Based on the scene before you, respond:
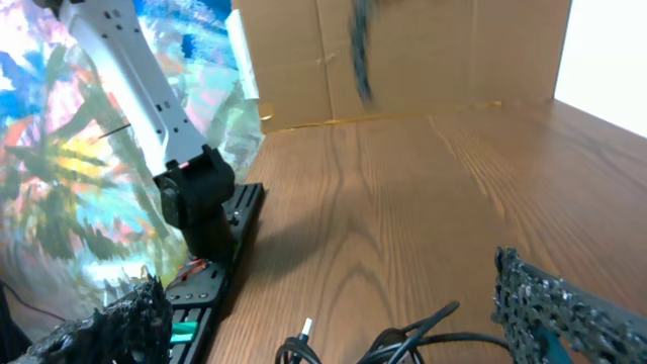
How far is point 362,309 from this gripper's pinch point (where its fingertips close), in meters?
0.304

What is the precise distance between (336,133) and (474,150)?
1.145 ft

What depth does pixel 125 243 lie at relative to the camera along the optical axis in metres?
1.115

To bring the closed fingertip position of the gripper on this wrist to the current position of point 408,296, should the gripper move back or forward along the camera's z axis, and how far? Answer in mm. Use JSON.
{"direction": "forward", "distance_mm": 284}

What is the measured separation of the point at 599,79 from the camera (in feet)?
2.364

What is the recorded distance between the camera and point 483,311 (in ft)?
1.140

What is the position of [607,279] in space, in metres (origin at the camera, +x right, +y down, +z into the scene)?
(0.317, 0.109, 0.359)

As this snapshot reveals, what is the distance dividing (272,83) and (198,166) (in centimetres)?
57.4

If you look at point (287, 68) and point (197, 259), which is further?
point (287, 68)

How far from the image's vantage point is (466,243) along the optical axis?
0.443m

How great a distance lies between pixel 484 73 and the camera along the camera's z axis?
0.865m

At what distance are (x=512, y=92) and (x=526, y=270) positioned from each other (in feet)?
3.159

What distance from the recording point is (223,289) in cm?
41.2

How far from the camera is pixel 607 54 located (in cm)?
69.6

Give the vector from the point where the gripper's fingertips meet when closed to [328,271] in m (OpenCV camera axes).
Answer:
(0.010, 0.086, 0.340)

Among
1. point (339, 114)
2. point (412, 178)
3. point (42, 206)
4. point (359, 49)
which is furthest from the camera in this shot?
point (42, 206)

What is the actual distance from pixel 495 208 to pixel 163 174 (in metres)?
0.467

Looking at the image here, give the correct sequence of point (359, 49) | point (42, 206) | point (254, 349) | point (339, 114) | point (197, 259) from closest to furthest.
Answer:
point (254, 349) → point (197, 259) → point (359, 49) → point (339, 114) → point (42, 206)

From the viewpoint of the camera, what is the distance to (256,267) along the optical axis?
46.4 centimetres

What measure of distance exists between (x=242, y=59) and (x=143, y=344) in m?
0.903

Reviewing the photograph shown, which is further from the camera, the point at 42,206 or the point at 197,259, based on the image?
the point at 42,206

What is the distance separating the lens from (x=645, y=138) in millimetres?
622

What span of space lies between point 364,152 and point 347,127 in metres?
0.177

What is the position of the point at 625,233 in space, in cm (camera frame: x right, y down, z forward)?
(39.0, 6.7, 41.6)

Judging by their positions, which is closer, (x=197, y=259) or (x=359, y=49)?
(x=197, y=259)

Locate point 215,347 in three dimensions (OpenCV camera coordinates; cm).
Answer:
(-11.5, 18.3, 35.8)

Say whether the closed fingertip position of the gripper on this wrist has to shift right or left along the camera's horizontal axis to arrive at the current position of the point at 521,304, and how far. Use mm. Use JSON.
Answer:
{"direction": "right", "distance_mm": 48}
